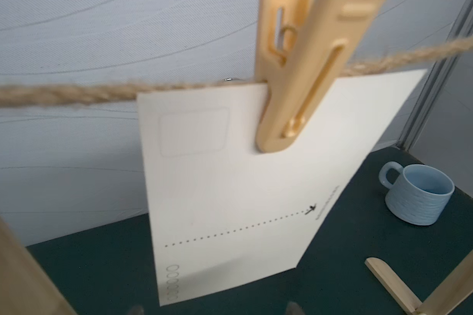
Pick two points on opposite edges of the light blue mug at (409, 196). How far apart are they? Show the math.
Actual span ~ 12.2 cm
Edge pixels: (400, 218), (423, 165)
Apparent span = sqrt((423 - 400)**2 + (218 - 165)**2) = 58 px
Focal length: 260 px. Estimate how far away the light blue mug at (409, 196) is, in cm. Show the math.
Depth = focal length * actual span / apparent span = 260 * 12.2 / 58 = 54.7 cm
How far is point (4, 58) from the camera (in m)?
0.332
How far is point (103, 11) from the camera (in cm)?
34.3
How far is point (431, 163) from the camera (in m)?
0.731
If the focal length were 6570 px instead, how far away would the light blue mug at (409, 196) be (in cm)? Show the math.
Depth = focal length * actual span / apparent span = 6570 * 12.2 / 58 = 1382.0 cm
